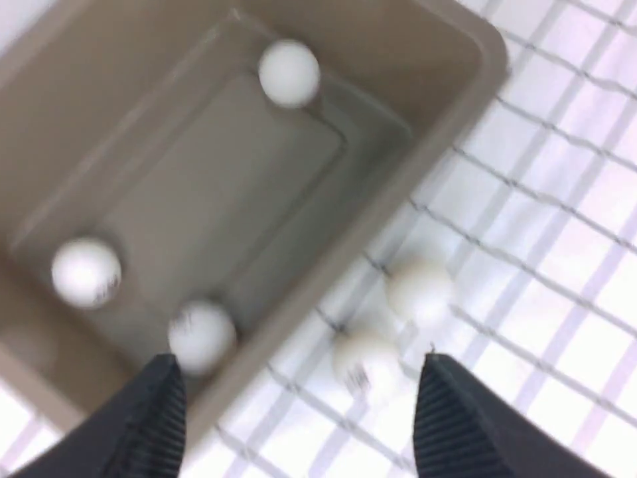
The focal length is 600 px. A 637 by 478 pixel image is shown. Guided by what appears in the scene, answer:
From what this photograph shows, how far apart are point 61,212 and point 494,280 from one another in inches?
11.11

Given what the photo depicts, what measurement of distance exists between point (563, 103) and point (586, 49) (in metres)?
0.04

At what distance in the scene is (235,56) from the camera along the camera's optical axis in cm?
41.8

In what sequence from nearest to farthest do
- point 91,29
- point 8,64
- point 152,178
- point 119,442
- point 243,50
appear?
point 119,442 → point 8,64 → point 91,29 → point 152,178 → point 243,50

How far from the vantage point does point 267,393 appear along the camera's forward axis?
0.36m

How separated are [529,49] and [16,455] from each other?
16.59 inches

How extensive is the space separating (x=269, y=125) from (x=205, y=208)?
7.2 cm

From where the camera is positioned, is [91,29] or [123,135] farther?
[123,135]

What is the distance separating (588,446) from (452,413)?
12.04 inches

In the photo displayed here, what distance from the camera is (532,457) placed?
0.264ft

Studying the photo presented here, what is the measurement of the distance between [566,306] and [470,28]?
0.18 meters

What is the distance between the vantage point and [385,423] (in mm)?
358

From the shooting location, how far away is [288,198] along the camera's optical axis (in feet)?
1.28

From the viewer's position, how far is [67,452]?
0.08 meters

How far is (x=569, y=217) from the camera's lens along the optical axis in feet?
1.28

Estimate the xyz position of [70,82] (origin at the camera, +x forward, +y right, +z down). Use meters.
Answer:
(0.350, -0.147, -0.093)

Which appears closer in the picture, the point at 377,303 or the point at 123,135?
the point at 377,303

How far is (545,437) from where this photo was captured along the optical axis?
0.284 ft

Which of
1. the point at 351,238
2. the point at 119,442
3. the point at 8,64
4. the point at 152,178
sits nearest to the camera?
the point at 119,442

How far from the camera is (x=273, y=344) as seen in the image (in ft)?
0.92

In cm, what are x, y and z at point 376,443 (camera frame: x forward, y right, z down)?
(35.5, 3.4, 12.1)

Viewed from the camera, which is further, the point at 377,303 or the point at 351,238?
the point at 377,303

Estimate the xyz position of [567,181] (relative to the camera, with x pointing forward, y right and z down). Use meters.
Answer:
(0.395, 0.159, -0.037)
